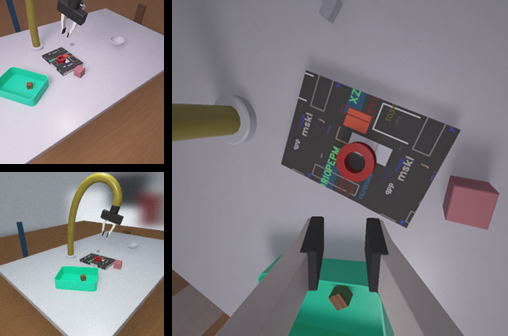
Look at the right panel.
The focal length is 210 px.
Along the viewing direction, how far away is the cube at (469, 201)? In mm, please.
about 256 mm
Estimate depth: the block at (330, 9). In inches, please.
about 11.5 in
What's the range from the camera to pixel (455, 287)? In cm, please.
about 33.8 cm
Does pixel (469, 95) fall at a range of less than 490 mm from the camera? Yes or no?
yes
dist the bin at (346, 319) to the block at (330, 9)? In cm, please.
about 53.8 cm
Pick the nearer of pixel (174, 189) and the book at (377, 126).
the book at (377, 126)
